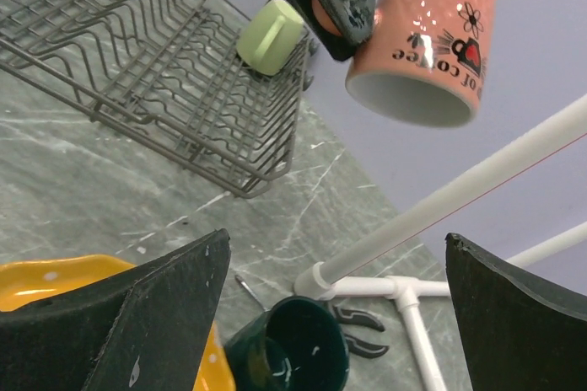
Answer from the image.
Left of the end effector or right of it, where's the dark teal mug at <301, 348>?
left
Relative to my gripper, is the pink mug at <428, 53> on the left or the right?
right
In the direction the gripper is pointing, how far off is the pink mug at <428, 53>?
2.7 inches
If the gripper moves 2 inches in the direction it points, is it still short of the dark teal mug at <301, 348>, or not? Yes or no?
no
